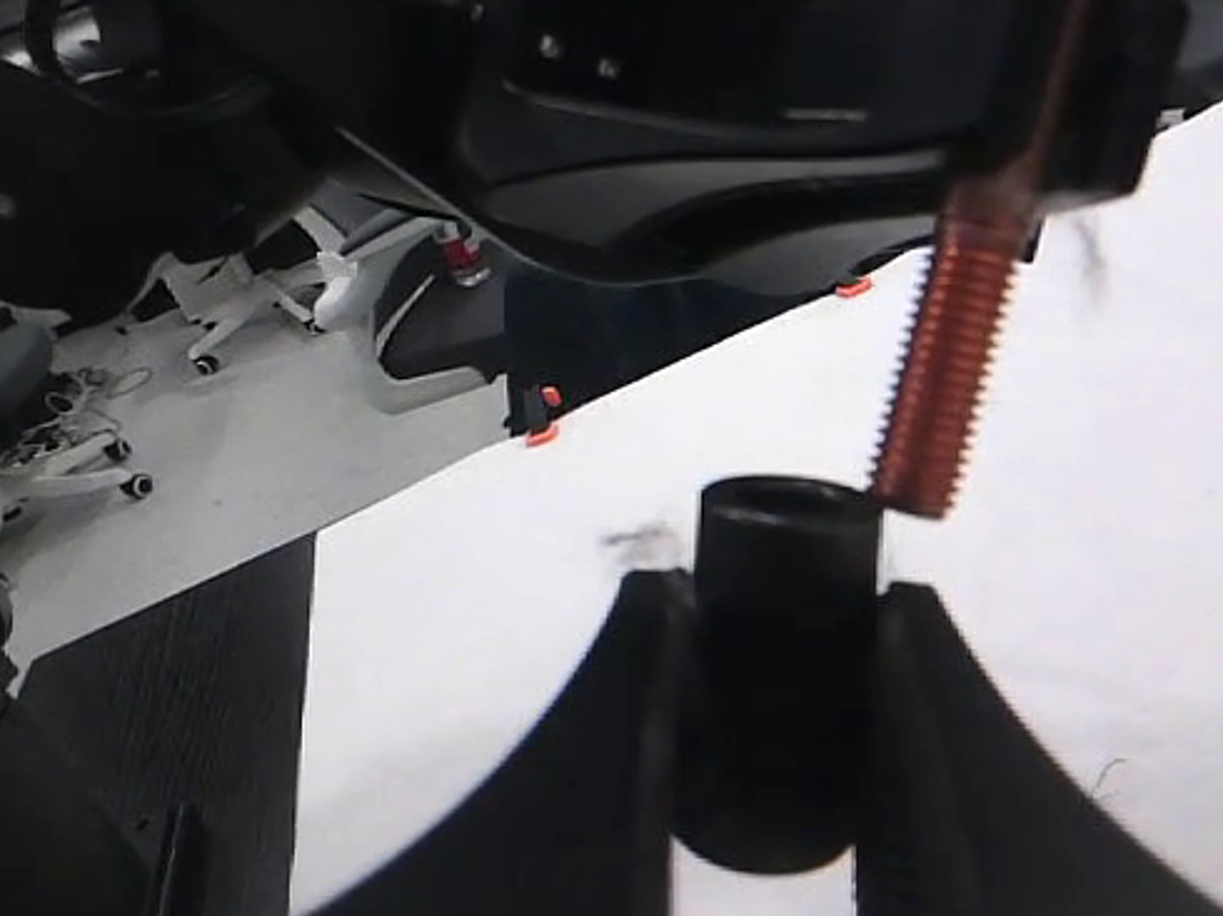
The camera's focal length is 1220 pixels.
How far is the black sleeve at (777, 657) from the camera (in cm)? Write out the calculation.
Physical size ≈ 3.4 cm
Edge pixels: (763, 875), (789, 479)
Apparent size = √((789 - 763)² + (875 - 479)²) = 397 px
Depth = focal length · physical size / apparent size = 1220 · 3.4 / 397 = 10.4 cm
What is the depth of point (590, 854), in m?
0.074
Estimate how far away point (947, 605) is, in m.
0.440
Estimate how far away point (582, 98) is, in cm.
14.0
